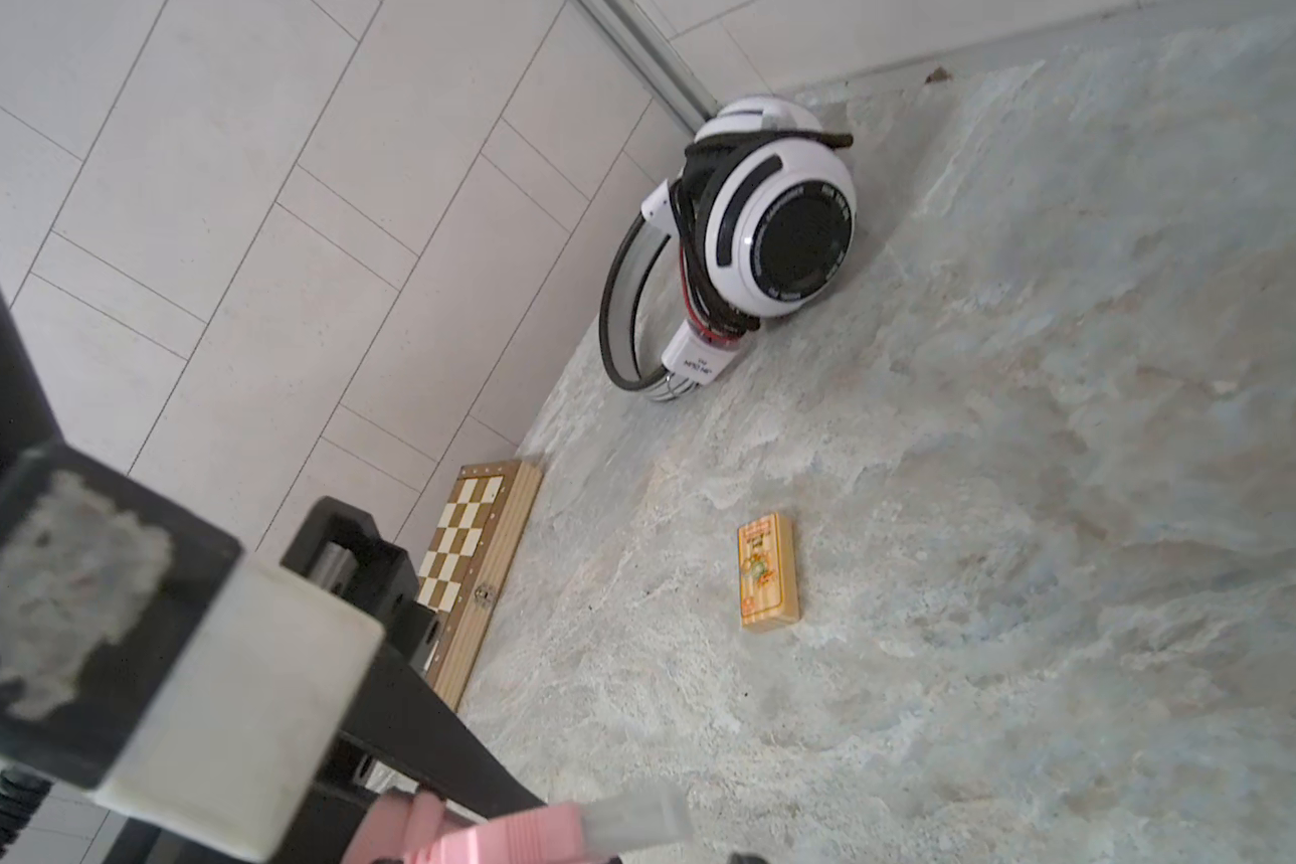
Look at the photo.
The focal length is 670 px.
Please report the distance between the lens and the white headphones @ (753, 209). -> Estimated at 39.8 centimeters.
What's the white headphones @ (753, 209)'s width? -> Roughly 22.8 centimeters.
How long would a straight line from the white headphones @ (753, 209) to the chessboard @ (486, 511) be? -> Looks like 34.6 centimeters.
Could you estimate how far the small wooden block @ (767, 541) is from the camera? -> I'd estimate 38.2 centimeters.
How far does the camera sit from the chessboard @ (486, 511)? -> Looks like 63.9 centimeters.
